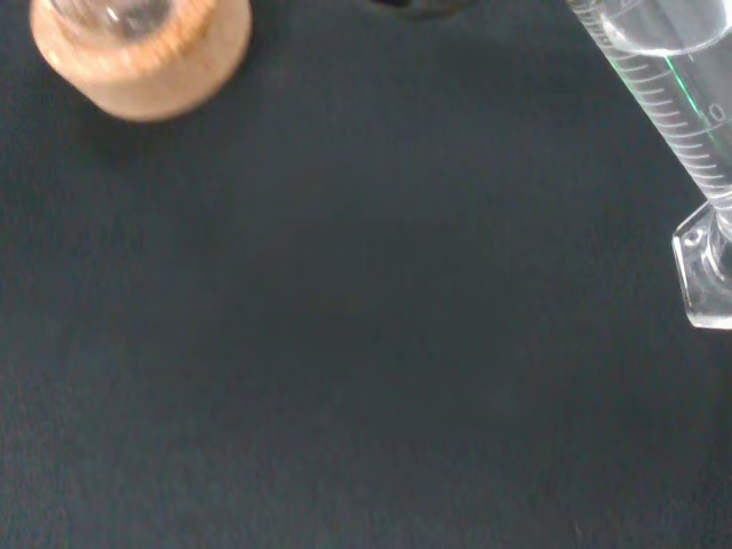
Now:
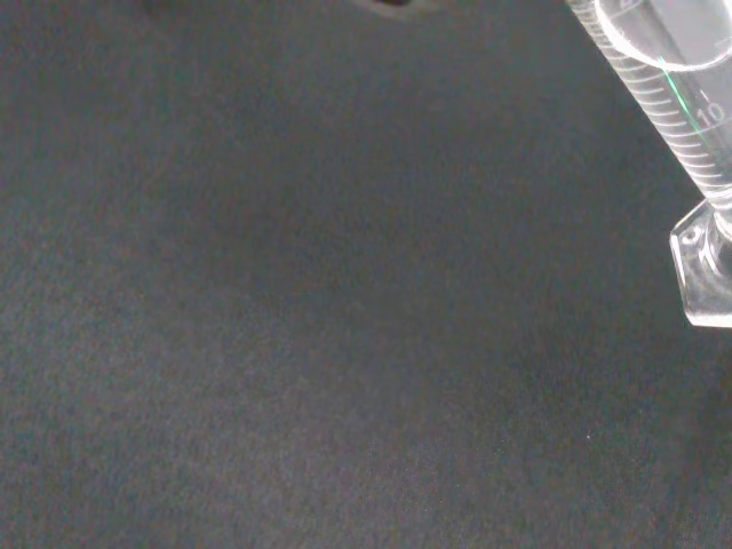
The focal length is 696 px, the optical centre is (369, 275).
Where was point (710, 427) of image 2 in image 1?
[708, 505]
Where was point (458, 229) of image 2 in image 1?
[414, 323]
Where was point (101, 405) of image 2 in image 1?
out of view
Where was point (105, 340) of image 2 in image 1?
[64, 483]
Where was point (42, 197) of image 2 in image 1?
[1, 342]
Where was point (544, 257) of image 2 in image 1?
[505, 342]
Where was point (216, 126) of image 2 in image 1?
[168, 252]
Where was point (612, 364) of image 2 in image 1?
[592, 447]
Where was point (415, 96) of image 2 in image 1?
[358, 200]
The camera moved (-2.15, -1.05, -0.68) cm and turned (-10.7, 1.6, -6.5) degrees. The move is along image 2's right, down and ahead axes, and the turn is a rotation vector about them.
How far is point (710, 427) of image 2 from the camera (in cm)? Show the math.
Same point in image 1: (708, 505)
Lens distortion: small
With the camera's turn undone = (708, 505) rotated by (10.7, -1.6, 6.5) degrees = (650, 399)
Shift in x = 650 - 710 = -60 px
Pixels from centre = 650 - 369 = 281 px
Depth = (focal length * move right - pixels from centre * move ahead) / shift = (696 * (-2.15) - 281 * (-0.68)) / (-60) = (-1496.4 - (-191.08)) / (-60) = -1305.32 / (-60) = 21.8 cm
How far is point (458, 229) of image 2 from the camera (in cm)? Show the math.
Same point in image 1: (414, 323)
Lens distortion: small
With the camera's turn undone = (414, 323) rotated by (10.7, -1.6, 6.5) degrees = (396, 197)
Shift in x = 396 - 458 = -62 px
Pixels from centre = 396 - 369 = 27 px
Depth = (focal length * move right - pixels from centre * move ahead) / shift = (696 * (-2.15) - 27 * (-0.68)) / (-62) = (-1496.4 - (-18.36)) / (-62) = -1478.04 / (-62) = 23.8 cm
